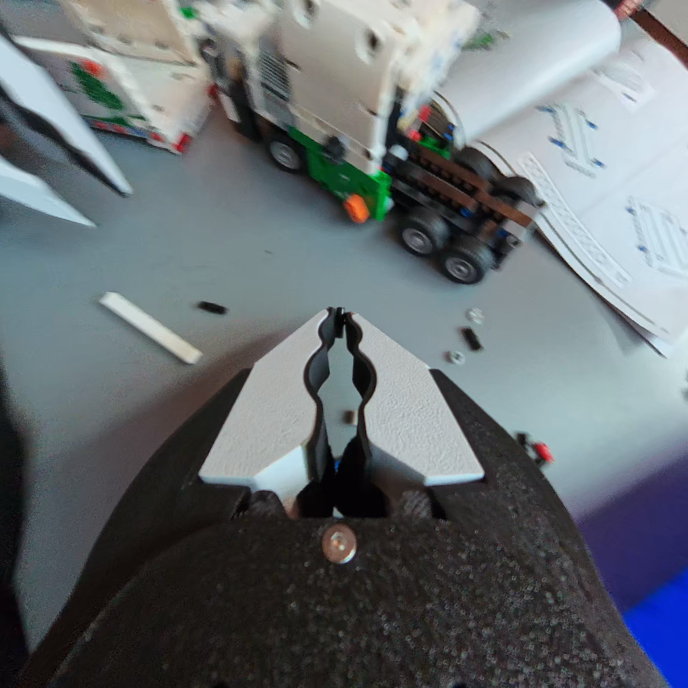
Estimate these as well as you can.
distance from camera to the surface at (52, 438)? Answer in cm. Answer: The surface at (52, 438) sits about 16.5 centimeters away.
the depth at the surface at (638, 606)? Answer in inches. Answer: Approximately 5.8 inches.
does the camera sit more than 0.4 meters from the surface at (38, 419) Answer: no
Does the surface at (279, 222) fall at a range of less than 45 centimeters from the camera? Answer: yes
